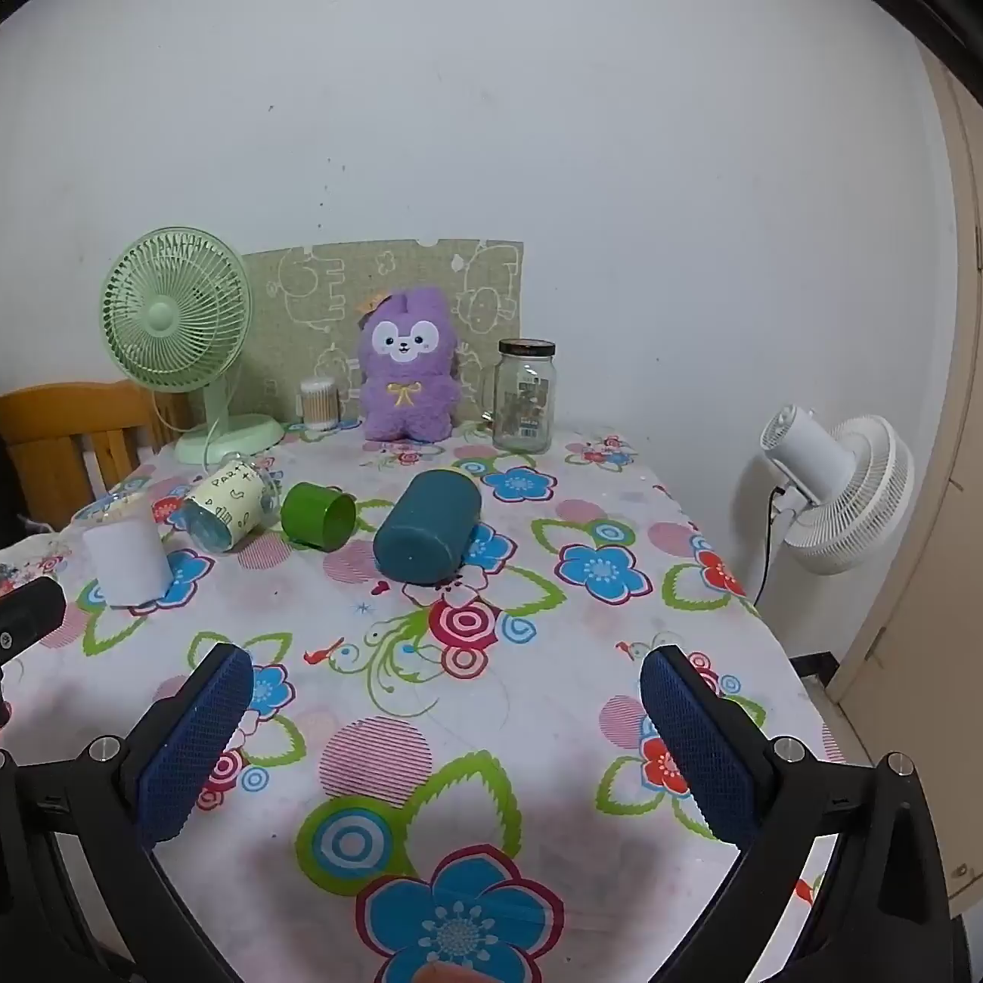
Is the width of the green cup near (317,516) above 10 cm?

No

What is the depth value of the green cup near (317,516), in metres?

Estimated at 0.37 m.

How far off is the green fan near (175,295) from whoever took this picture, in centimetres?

That's 44 cm.

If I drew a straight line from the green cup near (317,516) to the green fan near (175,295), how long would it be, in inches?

Roughly 14 in in a straight line.

